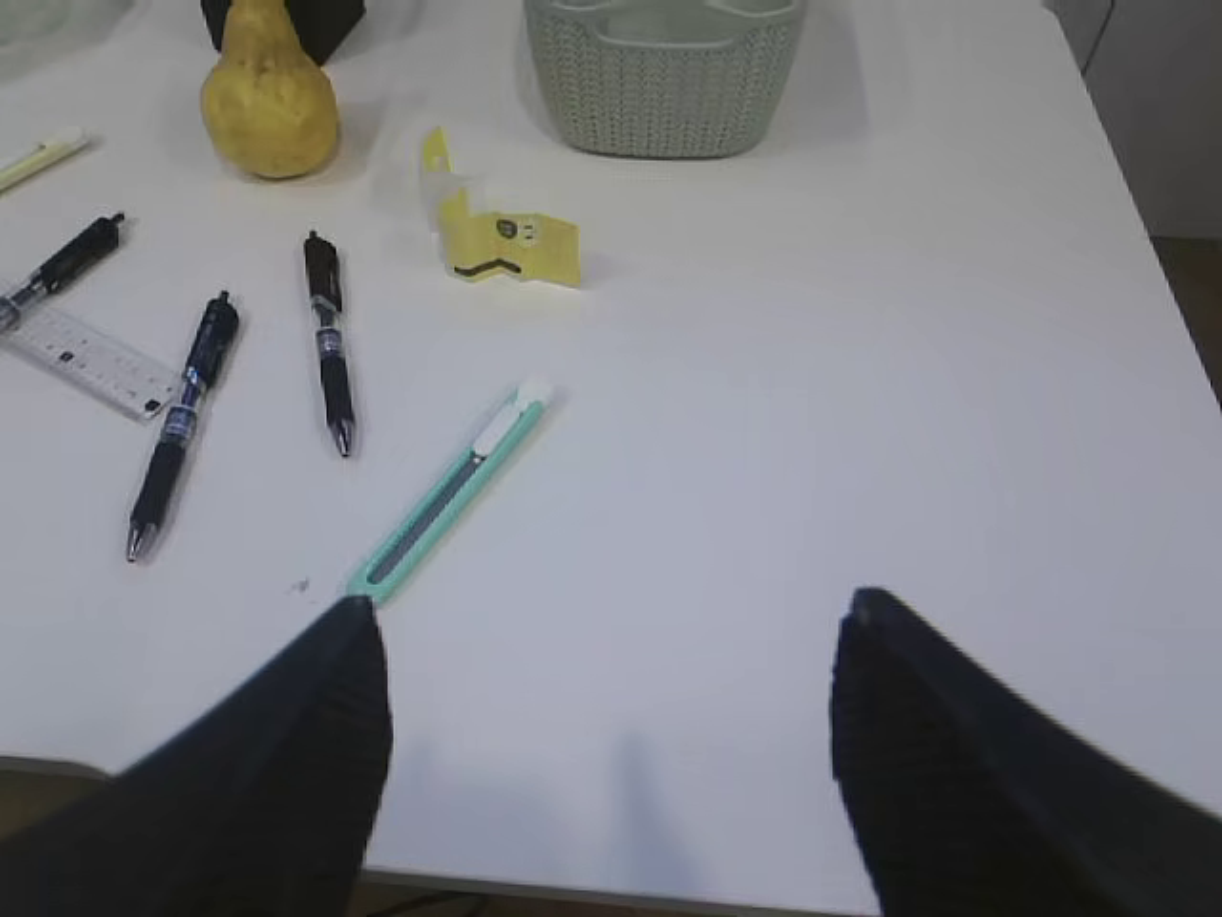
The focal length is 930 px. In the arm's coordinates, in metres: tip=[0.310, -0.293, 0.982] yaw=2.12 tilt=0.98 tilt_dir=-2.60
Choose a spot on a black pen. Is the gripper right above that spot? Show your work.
Black pen: pixel (319, 253)
Where the gripper would land: (590, 857)
Gap right in the image ≈ -0.135 m
Gap up in the image ≈ 0.282 m
Image right, in the arm's axes = (cos(yaw), sin(yaw)) = (cos(2.12), sin(2.12)) = (-0.522, 0.853)
Image up, in the arm's axes = (-sin(yaw), cos(yaw)) = (-0.853, -0.522)
Move = gap right × image right + gap up × image up = -0.135 × (-0.522, 0.853) + 0.282 × (-0.853, -0.522) = (-0.170, -0.262) m
Target = tip + move = (0.310, -0.293) + (-0.170, -0.262) = (0.140, -0.555) m
Length of the move = √((-0.170)² + (-0.262)²) = 0.312 m
Lined up (within 0.02 m)? 0.312 ≥ 0.02, so no
